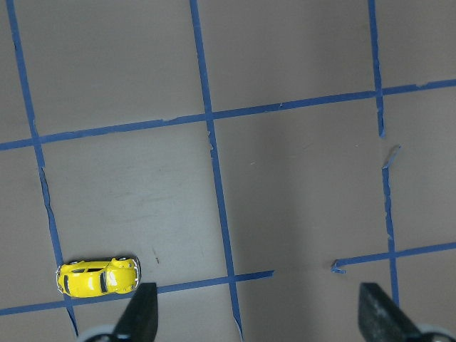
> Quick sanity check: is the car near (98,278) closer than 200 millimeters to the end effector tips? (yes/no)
No.
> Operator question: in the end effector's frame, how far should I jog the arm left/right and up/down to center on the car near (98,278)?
191 millimeters to the left / 118 millimeters down.
